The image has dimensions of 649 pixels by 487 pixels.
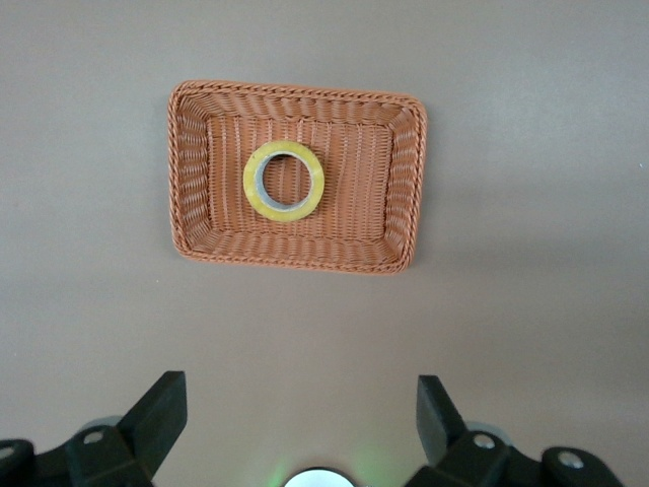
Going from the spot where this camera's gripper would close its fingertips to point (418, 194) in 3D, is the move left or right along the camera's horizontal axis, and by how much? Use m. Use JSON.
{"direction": "right", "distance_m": 0.133}

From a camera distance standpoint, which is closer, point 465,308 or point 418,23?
point 418,23

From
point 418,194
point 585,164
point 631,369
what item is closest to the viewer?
point 418,194

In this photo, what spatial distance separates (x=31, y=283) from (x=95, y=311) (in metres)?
0.113

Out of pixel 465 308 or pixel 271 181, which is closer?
pixel 271 181

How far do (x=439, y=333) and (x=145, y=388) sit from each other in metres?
0.515

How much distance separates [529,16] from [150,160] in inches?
23.01

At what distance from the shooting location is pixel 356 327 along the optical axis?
64.8 centimetres

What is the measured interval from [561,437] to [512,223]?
1.304 ft

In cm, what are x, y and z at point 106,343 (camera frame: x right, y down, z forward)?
(-37.7, 16.3, 66.7)

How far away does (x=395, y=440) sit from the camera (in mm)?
693

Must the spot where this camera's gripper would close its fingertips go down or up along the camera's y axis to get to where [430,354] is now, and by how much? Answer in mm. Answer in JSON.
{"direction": "down", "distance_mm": 116}

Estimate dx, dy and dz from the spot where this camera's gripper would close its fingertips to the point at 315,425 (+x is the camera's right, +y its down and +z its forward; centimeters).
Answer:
(-1.1, 25.1, 52.6)

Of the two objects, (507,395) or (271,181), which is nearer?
(271,181)

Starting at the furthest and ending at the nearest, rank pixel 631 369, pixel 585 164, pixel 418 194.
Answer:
1. pixel 631 369
2. pixel 585 164
3. pixel 418 194

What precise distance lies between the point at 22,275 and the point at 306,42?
1.930 ft

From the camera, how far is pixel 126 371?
0.678 meters

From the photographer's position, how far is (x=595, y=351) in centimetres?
64.5

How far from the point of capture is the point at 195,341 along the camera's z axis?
661mm

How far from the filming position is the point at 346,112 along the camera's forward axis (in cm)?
54.5

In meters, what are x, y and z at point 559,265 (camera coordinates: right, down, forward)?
(0.365, 0.028, 0.615)

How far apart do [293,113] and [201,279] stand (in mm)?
300

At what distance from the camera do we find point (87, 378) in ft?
2.240

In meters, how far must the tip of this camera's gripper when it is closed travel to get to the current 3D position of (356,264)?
0.409

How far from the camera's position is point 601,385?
0.658 metres

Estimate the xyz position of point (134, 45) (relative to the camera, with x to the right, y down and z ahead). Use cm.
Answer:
(-27.9, -29.2, 56.1)

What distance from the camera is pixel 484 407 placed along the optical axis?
0.673m
